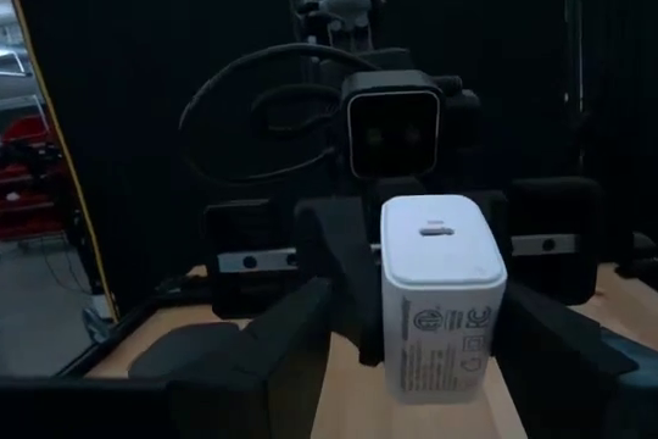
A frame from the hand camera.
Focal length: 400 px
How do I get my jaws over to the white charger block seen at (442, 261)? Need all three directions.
0.7 centimeters to the right, 1.5 centimeters up, 1.3 centimeters back
